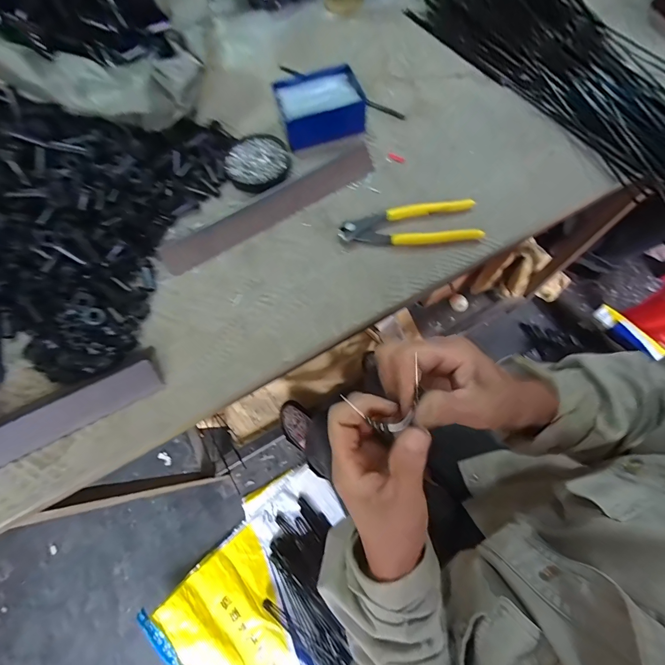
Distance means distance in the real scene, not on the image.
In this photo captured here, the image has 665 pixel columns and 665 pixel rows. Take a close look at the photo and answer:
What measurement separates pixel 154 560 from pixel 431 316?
1196mm

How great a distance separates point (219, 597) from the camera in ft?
3.183

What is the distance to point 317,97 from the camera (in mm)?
458

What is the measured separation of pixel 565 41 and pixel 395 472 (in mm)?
644

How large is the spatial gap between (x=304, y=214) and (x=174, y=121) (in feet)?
0.722

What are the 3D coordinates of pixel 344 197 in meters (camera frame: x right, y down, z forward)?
(0.016, -0.174, 0.438)

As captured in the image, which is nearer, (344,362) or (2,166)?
(2,166)

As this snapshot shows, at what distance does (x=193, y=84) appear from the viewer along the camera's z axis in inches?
17.26

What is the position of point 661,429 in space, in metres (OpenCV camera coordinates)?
(0.253, 0.075, 0.263)

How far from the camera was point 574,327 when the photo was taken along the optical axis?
117.2 cm

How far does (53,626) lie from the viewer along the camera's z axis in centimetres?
100.1

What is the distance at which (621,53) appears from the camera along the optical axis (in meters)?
0.482

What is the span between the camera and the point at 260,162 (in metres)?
0.453

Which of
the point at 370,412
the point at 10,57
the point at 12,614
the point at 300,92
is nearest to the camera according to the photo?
the point at 370,412

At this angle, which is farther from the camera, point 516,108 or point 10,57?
point 516,108

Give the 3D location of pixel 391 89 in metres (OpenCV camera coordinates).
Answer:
(0.089, -0.364, 0.512)

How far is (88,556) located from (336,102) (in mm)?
1391

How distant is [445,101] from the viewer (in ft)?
1.586

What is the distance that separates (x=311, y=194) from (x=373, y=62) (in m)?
0.281

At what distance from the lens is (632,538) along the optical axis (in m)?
0.210

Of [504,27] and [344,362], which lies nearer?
[504,27]

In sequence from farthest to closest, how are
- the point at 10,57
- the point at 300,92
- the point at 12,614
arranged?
the point at 12,614 > the point at 300,92 > the point at 10,57

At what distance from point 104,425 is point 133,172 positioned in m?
0.284
